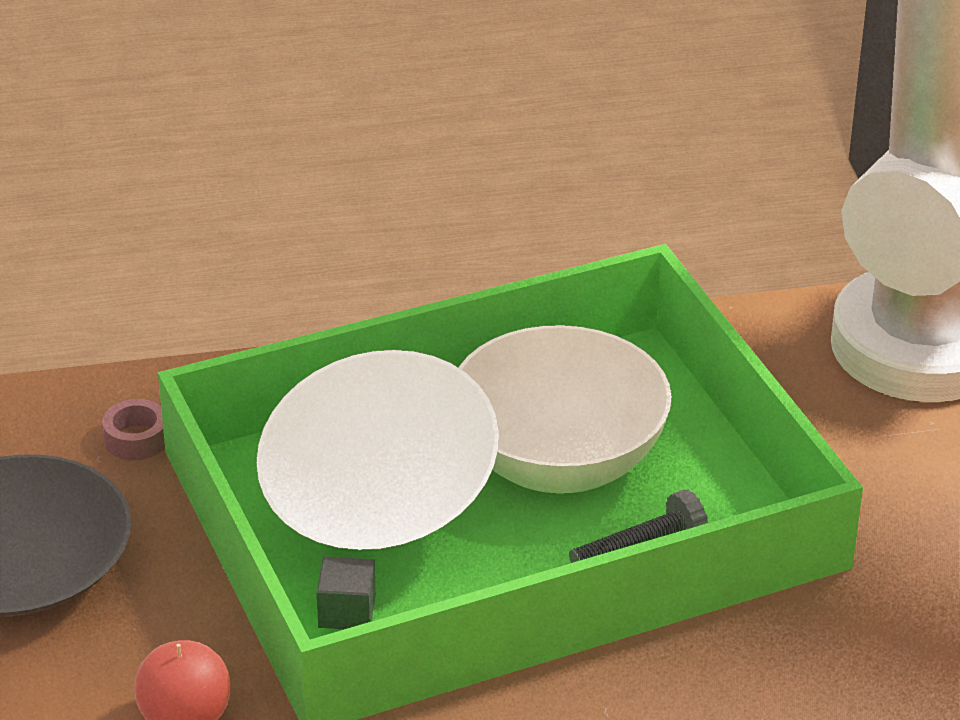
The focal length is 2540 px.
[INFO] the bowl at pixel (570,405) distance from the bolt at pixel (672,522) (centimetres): 16
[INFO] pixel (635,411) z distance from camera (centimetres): 184
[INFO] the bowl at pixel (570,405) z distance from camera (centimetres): 187
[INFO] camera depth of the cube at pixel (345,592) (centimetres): 168
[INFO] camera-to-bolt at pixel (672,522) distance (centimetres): 175
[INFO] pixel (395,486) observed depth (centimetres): 176
